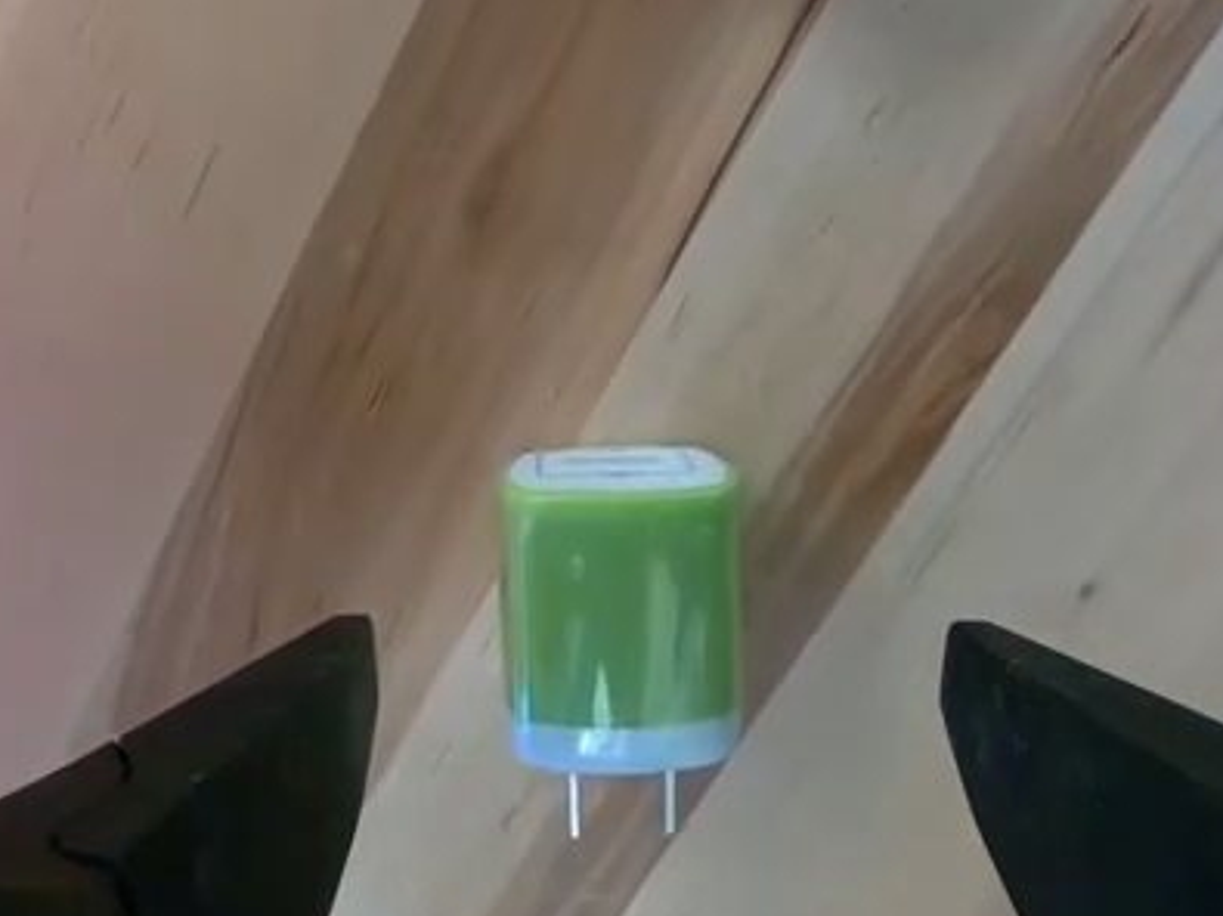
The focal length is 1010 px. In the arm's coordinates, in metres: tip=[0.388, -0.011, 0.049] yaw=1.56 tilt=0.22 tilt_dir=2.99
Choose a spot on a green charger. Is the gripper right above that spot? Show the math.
Green charger: at (623, 635)
Going straight down, the gripper lands at: (653, 667)
Error right in the picture ≈ -0.004 m
Error up in the picture ≈ 0.004 m
Picture right, in the arm's axes = (cos(yaw), sin(yaw)) = (cos(1.56), sin(1.56)) = (0.011, 1.000)
Picture up, in the arm's axes = (-sin(yaw), cos(yaw)) = (-1.000, 0.011)
Move = error right · picture right + error up · picture up = -0.004 · (0.011, 1.000) + 0.004 · (-1.000, 0.011) = (-0.004, -0.004) m
Goal = tip + move = (0.388, -0.011) + (-0.004, -0.004) = (0.384, -0.015) m
Distance to move = √((-0.004)² + (-0.004)²) = 0.006 m
Lined up (within 0.02 m)? 0.006 < 0.02, so yes
